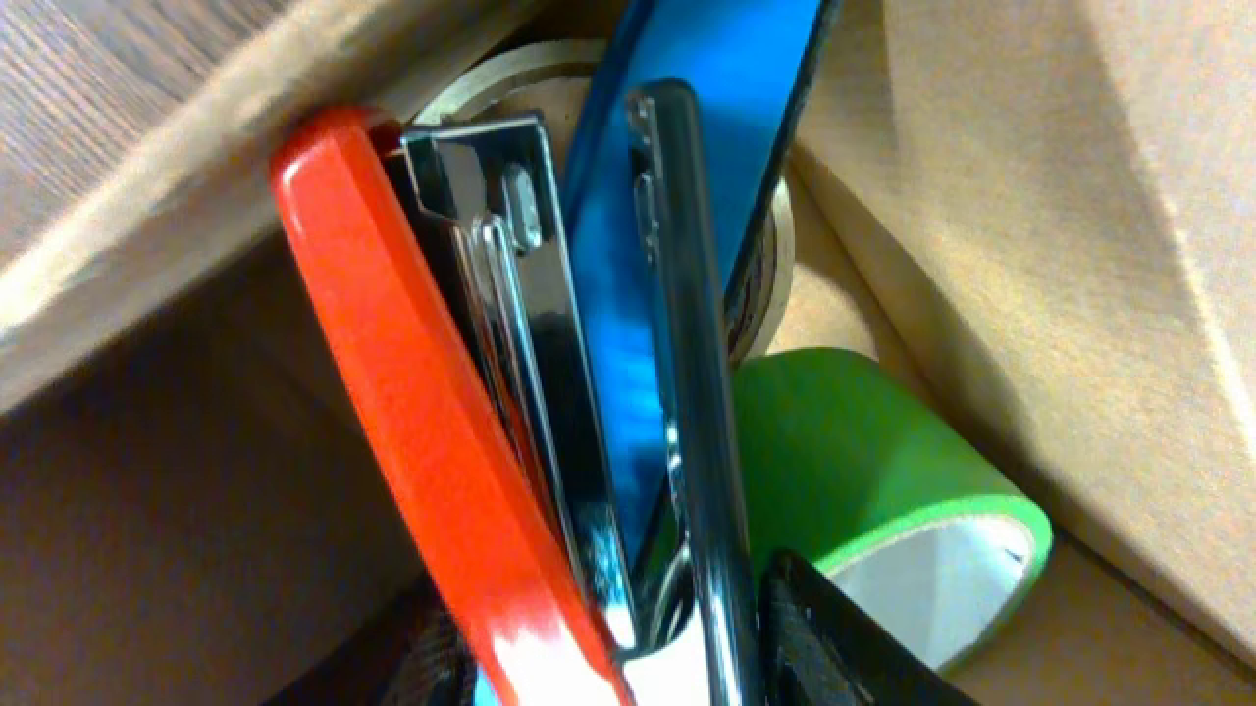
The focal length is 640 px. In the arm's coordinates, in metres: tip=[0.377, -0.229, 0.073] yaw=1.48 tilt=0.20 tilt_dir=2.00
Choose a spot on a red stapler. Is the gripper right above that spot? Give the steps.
Red stapler: at (424, 410)
Spot straight below the gripper: (623, 579)
Offset right in the image: about -0.023 m
Offset up in the image: about 0.038 m
Image right, in the arm's axes = (cos(yaw), sin(yaw)) = (cos(1.48), sin(1.48)) = (0.091, 0.996)
Image up, in the arm's axes = (-sin(yaw), cos(yaw)) = (-0.996, 0.091)
Move = offset right * image right + offset up * image up = -0.023 * (0.091, 0.996) + 0.038 * (-0.996, 0.091) = (-0.040, -0.019) m
New position = tip + move = (0.377, -0.229) + (-0.040, -0.019) = (0.337, -0.248) m
Distance to move = sqrt((-0.040)^2 + (-0.019)^2) = 0.044 m
Lined up (within 0.02 m)? 0.044 >= 0.02, so no
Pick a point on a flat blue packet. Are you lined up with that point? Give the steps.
Flat blue packet: at (750, 99)
Spot straight below the gripper: (623, 579)
Offset right in the image: about 0.016 m
Offset up in the image: about 0.068 m
Image right, in the arm's axes = (cos(yaw), sin(yaw)) = (cos(1.48), sin(1.48)) = (0.091, 0.996)
Image up, in the arm's axes = (-sin(yaw), cos(yaw)) = (-0.996, 0.091)
Move = offset right * image right + offset up * image up = 0.016 * (0.091, 0.996) + 0.068 * (-0.996, 0.091) = (-0.066, 0.022) m
New position = tip + move = (0.377, -0.229) + (-0.066, 0.022) = (0.311, -0.207) m
Distance to move = sqrt((-0.066)^2 + 0.022^2) = 0.070 m
Lined up (within 0.02 m)? 0.070 >= 0.02, so no
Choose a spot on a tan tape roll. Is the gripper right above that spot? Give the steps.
Tan tape roll: at (523, 71)
Spot straight below the gripper: (623, 579)
Offset right in the image: about -0.010 m
Offset up in the image: about 0.073 m
Image right, in the arm's axes = (cos(yaw), sin(yaw)) = (cos(1.48), sin(1.48)) = (0.091, 0.996)
Image up, in the arm's axes = (-sin(yaw), cos(yaw)) = (-0.996, 0.091)
Move = offset right * image right + offset up * image up = -0.010 * (0.091, 0.996) + 0.073 * (-0.996, 0.091) = (-0.074, -0.003) m
New position = tip + move = (0.377, -0.229) + (-0.074, -0.003) = (0.303, -0.232) m
Distance to move = sqrt((-0.074)^2 + (-0.003)^2) = 0.074 m
Lined up (within 0.02 m)? 0.074 >= 0.02, so no
